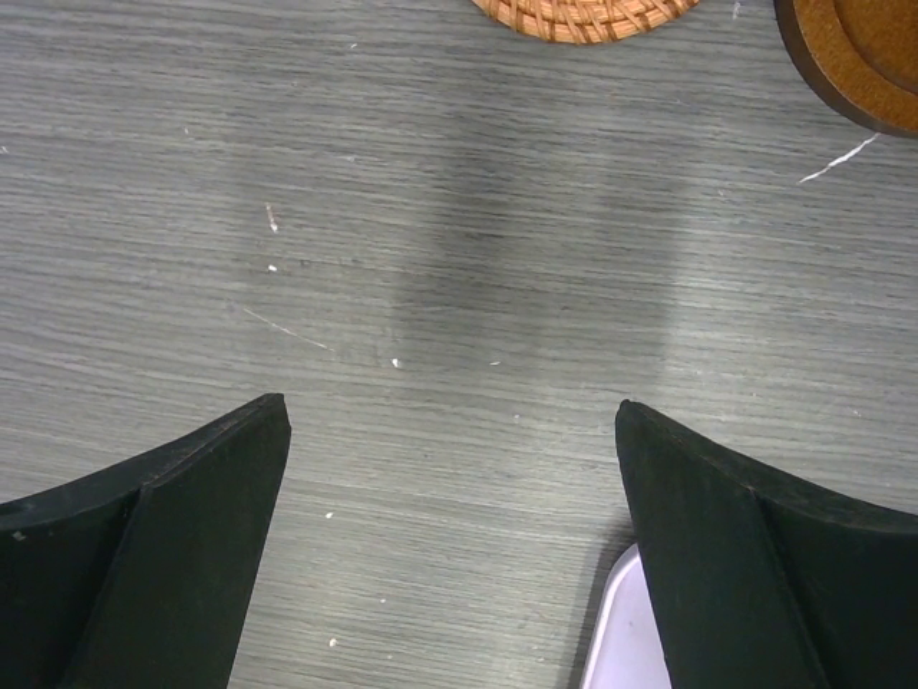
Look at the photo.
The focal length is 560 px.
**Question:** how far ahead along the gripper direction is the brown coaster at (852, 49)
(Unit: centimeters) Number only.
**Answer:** 8.2

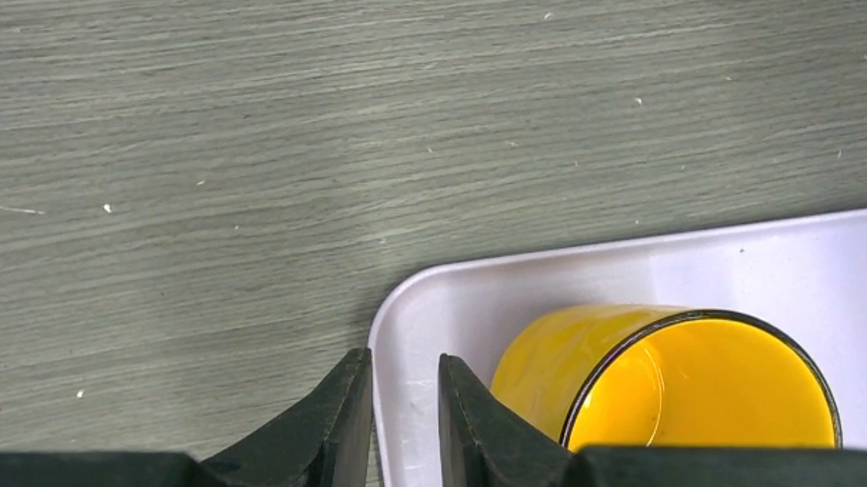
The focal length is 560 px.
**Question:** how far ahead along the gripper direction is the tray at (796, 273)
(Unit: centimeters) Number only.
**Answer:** 9.0

